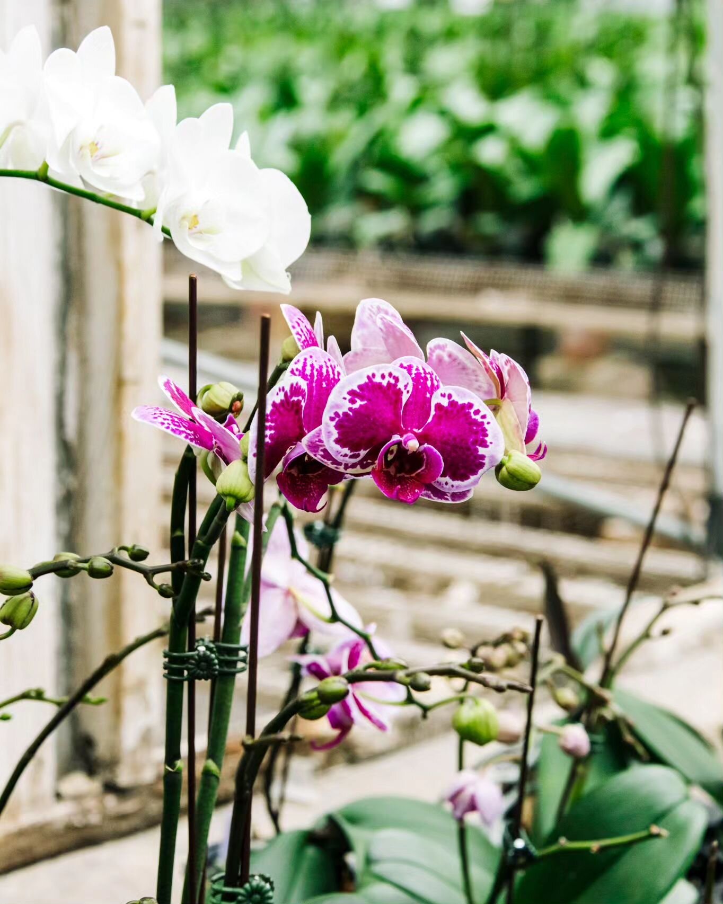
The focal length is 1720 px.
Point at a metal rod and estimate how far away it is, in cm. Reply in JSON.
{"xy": [258, 562], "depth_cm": 82.0}
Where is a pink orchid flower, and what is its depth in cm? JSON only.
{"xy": [407, 433], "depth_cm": 80.3}
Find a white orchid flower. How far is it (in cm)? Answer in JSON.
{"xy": [98, 120], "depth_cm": 83.2}
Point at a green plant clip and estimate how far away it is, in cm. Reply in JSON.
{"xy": [205, 661], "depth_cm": 85.6}
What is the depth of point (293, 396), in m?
0.80
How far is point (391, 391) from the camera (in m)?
0.80
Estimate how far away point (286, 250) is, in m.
0.84
